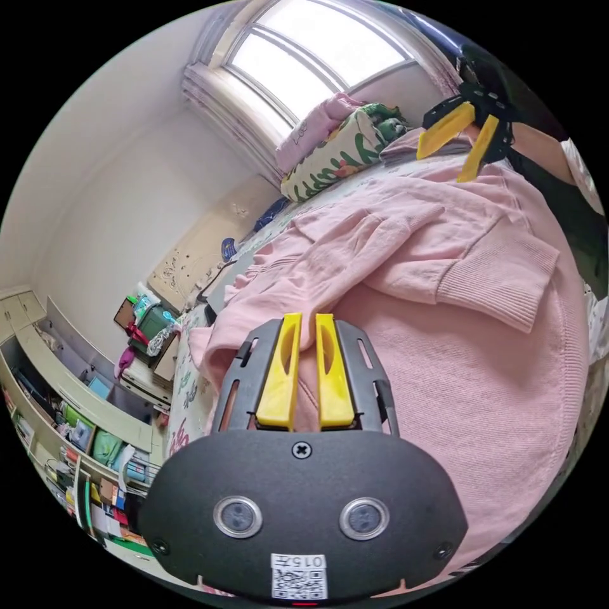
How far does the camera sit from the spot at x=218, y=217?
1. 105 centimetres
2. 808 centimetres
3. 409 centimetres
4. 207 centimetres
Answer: 4.
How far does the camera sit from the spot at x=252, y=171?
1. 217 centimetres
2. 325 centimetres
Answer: 1.
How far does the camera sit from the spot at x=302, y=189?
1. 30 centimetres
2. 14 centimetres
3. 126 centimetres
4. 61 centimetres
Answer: 3.
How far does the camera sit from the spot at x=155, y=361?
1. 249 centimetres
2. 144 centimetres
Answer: 2.
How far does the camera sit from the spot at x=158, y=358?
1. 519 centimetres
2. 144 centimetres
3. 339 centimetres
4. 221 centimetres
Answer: 2.
